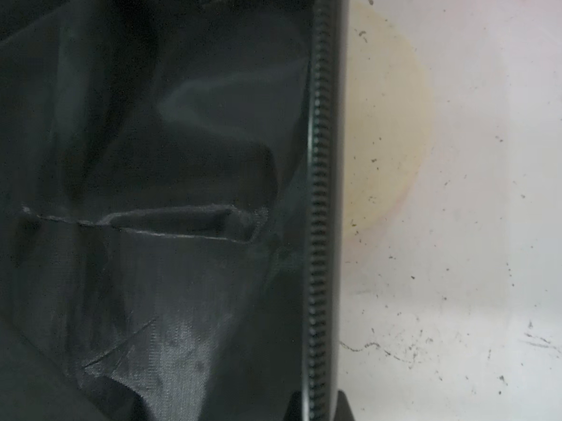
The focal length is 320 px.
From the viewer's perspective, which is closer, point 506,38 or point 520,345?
point 520,345

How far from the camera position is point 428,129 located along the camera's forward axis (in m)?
0.182

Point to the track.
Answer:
(318, 197)

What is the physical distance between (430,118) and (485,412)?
15.3 cm

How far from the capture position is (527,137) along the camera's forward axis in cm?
17.0

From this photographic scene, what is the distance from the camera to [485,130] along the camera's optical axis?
175 millimetres

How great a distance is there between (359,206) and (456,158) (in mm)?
61

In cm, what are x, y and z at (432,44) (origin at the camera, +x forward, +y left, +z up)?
(19.0, -9.2, 9.3)

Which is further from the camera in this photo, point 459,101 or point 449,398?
point 459,101

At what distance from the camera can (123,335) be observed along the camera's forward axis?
0.183m

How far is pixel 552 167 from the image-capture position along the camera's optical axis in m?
0.165

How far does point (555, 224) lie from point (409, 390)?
4.58 inches

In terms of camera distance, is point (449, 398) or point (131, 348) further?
point (131, 348)

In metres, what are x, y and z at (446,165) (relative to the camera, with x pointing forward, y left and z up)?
(0.176, -0.095, 0.024)

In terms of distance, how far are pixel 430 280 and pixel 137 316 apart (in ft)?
0.539

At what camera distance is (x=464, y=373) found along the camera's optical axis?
15.6 cm

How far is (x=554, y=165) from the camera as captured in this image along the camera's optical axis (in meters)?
0.165

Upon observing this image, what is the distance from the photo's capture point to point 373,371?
165 mm
